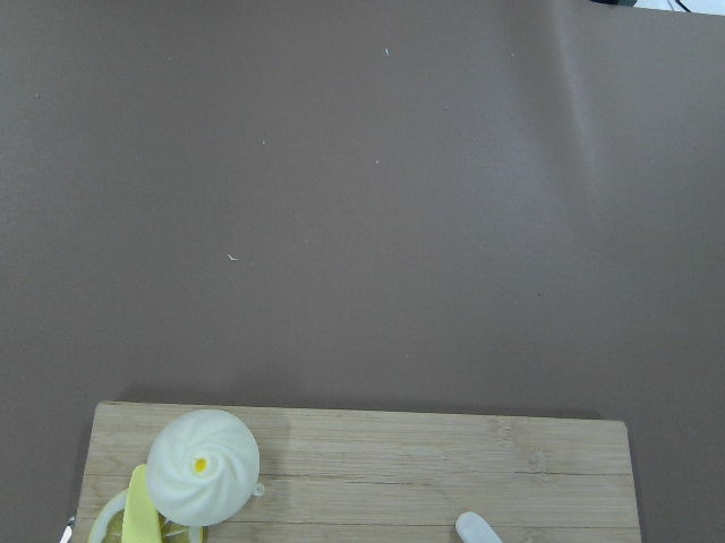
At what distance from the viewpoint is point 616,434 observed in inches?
13.06

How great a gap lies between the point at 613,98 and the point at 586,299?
185 millimetres

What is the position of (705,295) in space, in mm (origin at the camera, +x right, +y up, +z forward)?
(256, -16, 393)

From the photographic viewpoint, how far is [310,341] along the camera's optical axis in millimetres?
341

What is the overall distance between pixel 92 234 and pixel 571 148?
0.360 meters

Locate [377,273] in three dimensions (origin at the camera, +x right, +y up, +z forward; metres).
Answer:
(0.010, 0.001, 0.363)

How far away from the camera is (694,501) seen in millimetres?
340

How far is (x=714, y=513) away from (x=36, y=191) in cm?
49.3

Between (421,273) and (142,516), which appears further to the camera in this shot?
(421,273)

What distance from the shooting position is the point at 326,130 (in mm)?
395

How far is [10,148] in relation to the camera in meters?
0.357

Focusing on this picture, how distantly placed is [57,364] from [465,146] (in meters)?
0.317

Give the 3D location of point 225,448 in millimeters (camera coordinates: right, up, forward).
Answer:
(-69, -88, 267)

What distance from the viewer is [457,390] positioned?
34.3 cm

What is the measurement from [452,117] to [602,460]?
267mm

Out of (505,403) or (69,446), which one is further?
(505,403)

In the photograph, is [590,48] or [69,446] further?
[590,48]

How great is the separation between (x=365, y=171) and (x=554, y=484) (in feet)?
0.797

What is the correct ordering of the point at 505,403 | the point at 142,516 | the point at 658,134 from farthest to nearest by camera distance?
the point at 658,134
the point at 505,403
the point at 142,516

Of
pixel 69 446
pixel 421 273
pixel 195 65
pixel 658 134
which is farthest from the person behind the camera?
pixel 658 134

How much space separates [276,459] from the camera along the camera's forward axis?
300 millimetres

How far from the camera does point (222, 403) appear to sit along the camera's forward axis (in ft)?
1.054

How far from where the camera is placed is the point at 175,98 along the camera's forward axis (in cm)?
38.7
